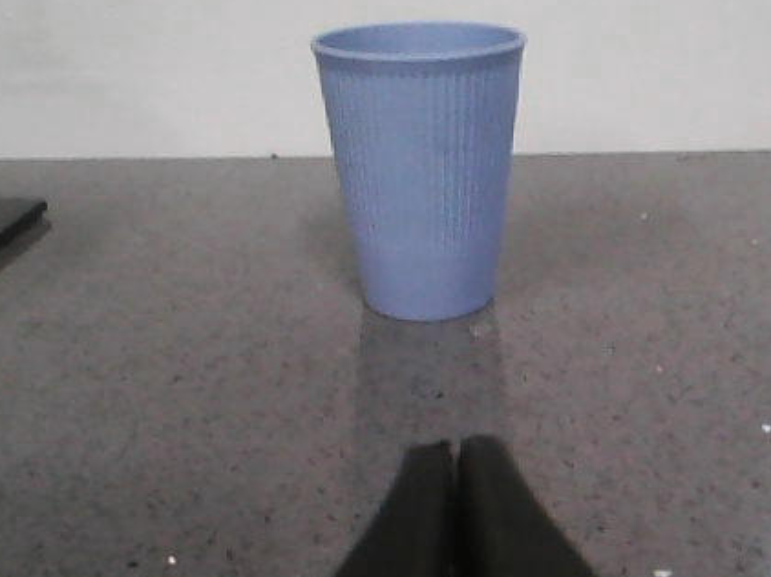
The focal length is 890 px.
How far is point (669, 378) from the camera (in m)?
0.32
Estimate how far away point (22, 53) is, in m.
0.56
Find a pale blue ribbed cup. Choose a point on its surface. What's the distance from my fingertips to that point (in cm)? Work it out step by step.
Where the fingertips would meet: at (467, 506), depth ≈ 11.7 cm
Pale blue ribbed cup: at (421, 95), depth ≈ 30.5 cm
Forward = object depth - fingertip depth = 30.5 - 11.7 = 18.8 cm
Right of the fingertips ≈ -1.5 cm
Down from the fingertips ≈ -8.9 cm
Straight-line distance = √(forward² + right² + down²) = √(18.8² + (-1.5)² + (-8.9)²) = 20.9 cm
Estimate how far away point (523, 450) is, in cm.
27.8
